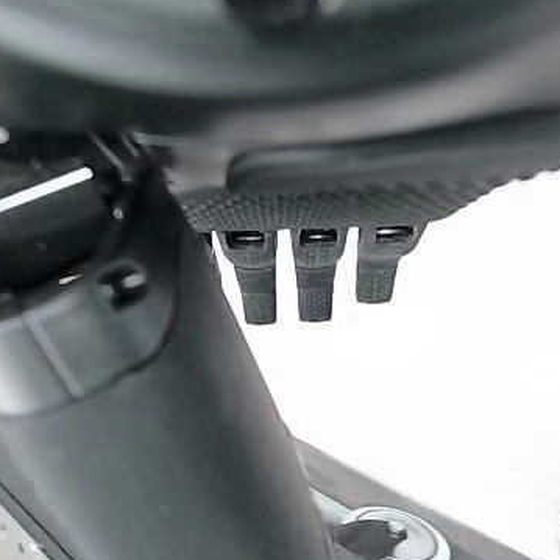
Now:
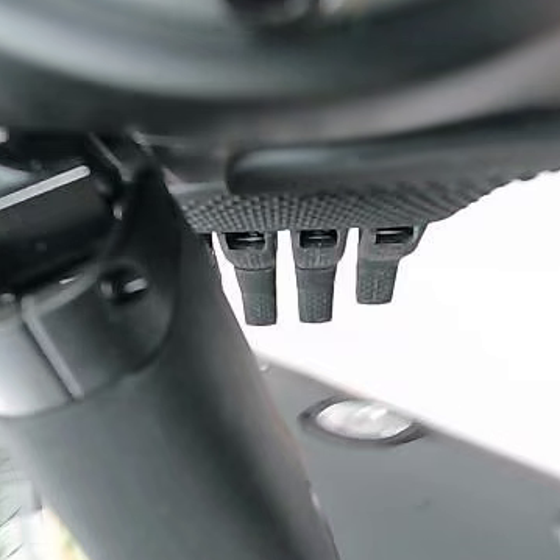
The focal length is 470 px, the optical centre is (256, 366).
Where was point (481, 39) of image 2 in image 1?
on the gripper
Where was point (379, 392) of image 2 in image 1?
hidden
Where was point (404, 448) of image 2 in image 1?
hidden
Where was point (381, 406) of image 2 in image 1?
hidden
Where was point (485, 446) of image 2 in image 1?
hidden
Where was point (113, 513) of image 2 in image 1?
on the gripper
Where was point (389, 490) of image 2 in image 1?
hidden
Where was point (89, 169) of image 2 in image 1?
on the gripper
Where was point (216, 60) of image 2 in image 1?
on the gripper
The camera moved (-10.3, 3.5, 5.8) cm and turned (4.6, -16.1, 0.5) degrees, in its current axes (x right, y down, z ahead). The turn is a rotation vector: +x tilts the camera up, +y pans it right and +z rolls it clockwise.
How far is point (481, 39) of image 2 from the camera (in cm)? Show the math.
Match in image 1: it moves with the camera, so can't triangulate
Depth by eye ≈ 4.4 cm
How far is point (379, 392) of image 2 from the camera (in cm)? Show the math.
Match in image 1: hidden, so can't triangulate
Depth by eye ≈ 79.2 cm
